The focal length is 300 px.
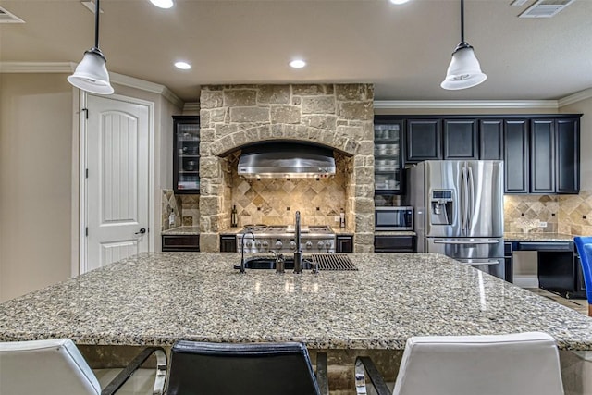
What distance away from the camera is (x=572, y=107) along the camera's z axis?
4203 mm

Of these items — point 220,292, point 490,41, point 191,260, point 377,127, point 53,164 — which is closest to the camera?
point 220,292

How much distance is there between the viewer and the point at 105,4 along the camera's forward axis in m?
2.14

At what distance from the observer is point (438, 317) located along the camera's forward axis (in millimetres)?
1134

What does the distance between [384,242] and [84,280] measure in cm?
306

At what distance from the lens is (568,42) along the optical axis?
2662 mm

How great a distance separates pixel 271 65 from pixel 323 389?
2946mm

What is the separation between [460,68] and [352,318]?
1.52m

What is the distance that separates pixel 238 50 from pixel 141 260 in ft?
6.57

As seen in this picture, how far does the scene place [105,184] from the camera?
3357 mm

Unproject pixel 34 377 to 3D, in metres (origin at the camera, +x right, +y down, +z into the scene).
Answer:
(-0.73, 0.50, 0.85)

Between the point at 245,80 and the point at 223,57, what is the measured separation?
57 centimetres

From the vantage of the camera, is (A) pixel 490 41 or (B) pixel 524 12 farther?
(A) pixel 490 41

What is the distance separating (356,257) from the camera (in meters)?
2.27

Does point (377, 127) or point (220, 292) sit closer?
point (220, 292)

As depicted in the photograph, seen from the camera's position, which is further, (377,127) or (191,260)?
(377,127)

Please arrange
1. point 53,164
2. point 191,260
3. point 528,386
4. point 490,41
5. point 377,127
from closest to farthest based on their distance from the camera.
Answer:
point 528,386
point 191,260
point 490,41
point 53,164
point 377,127

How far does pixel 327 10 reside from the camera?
2.19m

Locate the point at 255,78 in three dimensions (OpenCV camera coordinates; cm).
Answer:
(-46, -136, 346)

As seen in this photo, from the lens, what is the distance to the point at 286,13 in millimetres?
2230

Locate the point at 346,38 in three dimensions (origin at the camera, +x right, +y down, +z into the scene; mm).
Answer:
(426, -1345, 2574)

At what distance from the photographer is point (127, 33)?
8.34ft

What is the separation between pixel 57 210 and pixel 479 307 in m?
3.77
